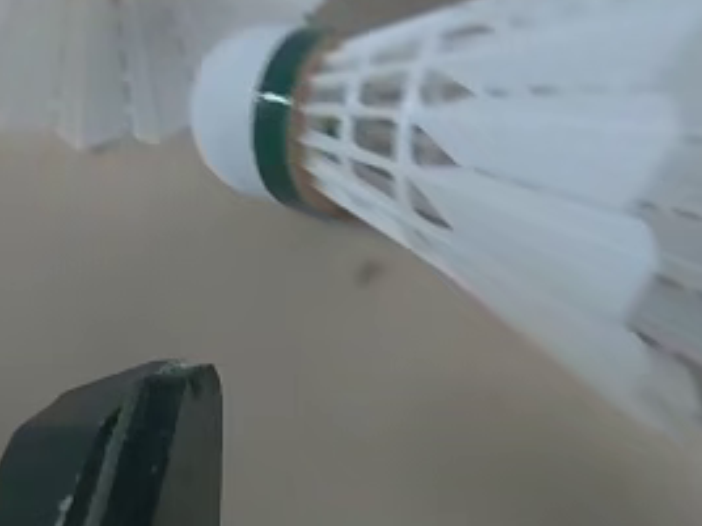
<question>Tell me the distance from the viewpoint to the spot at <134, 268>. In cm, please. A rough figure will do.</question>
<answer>Approx. 14 centimeters.</answer>
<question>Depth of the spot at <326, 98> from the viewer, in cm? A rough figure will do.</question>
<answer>Approx. 13 centimeters.</answer>
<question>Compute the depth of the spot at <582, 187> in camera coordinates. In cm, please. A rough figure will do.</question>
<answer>Approx. 11 centimeters.</answer>
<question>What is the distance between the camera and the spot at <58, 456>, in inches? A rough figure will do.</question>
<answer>Approx. 3 inches.</answer>
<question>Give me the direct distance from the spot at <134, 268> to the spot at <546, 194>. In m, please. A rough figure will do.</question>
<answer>Approx. 0.06 meters.</answer>
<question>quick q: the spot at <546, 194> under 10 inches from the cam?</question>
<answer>Yes.</answer>
